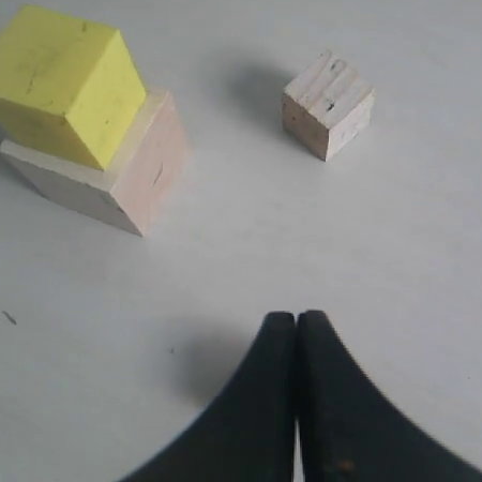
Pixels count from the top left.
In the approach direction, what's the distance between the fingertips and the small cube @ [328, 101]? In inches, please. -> 11
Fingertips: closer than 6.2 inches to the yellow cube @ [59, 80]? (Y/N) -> N
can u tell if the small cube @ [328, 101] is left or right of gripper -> right
